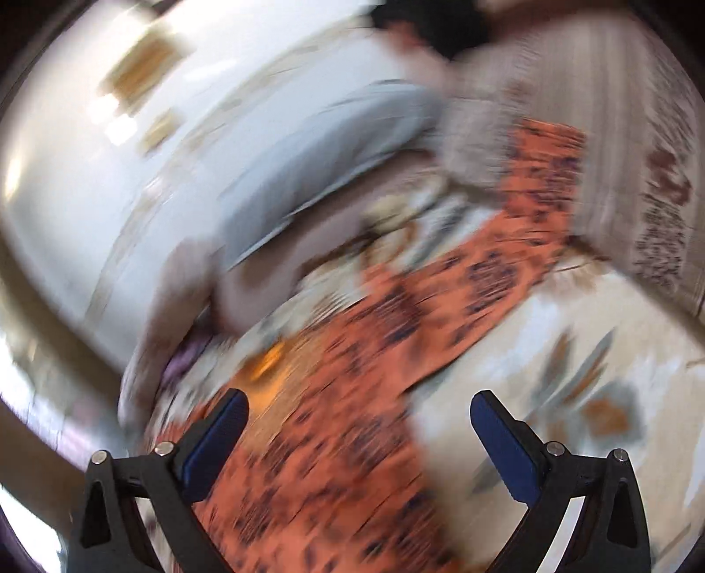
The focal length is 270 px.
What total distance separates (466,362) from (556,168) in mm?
315

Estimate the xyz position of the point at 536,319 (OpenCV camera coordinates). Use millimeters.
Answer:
(201, 16, 258)

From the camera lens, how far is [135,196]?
27.04 inches

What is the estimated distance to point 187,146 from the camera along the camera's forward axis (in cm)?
66.0

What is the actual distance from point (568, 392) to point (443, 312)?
20.5 cm

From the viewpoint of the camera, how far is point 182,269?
62.5cm

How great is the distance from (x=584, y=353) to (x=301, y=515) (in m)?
0.358

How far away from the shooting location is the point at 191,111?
59.8cm

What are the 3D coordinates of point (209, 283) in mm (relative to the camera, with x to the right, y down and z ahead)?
(-414, -62, 680)

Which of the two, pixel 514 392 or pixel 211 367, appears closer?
pixel 514 392

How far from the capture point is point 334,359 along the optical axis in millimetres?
430

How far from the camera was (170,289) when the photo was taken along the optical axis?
0.595 meters

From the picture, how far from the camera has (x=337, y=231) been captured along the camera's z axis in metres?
0.619

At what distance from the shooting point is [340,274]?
62.1 centimetres

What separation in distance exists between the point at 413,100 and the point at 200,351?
35.93 inches

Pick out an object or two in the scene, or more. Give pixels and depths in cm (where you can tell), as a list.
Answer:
- dark garment (440, 26)
- blouse (334, 440): 31.3 cm
- striped cushion (638, 154)

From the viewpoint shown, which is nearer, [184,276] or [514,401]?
[514,401]

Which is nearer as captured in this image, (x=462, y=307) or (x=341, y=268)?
(x=462, y=307)
